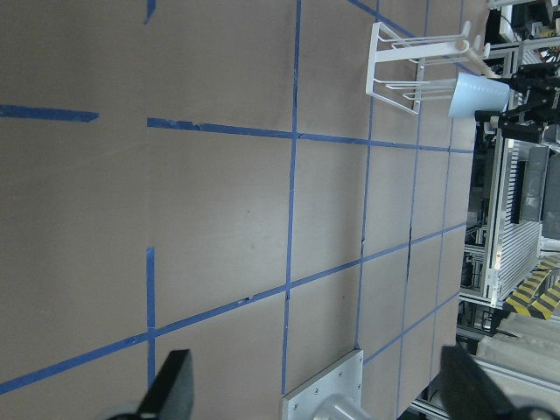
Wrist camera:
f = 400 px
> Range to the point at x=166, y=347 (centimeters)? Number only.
48.5
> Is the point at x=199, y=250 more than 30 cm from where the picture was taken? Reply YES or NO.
YES
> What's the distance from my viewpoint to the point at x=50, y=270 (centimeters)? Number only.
37.3
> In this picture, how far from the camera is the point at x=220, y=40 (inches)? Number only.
19.5
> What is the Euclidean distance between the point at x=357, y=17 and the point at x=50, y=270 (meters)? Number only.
0.642
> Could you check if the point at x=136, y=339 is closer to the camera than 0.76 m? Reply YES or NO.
YES
